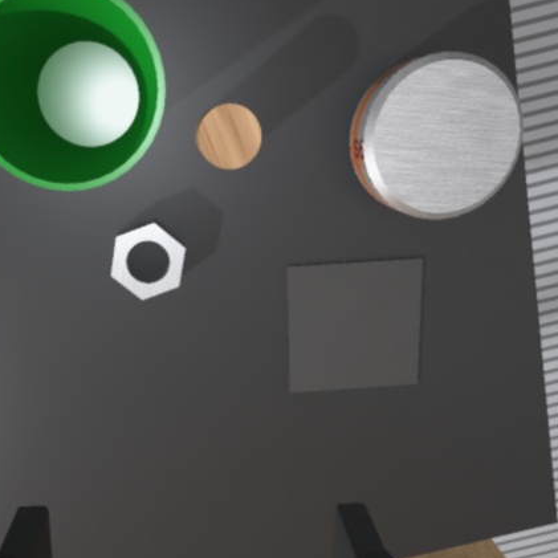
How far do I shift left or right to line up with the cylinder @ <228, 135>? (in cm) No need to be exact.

2 cm right, roughly.

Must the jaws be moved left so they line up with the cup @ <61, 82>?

Yes

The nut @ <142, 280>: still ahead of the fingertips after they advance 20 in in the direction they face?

No

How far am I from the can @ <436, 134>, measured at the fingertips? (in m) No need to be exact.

Estimated at 0.26 m.

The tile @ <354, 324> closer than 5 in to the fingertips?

No

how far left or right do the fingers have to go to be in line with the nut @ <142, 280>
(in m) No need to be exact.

I'd say 0.03 m left.

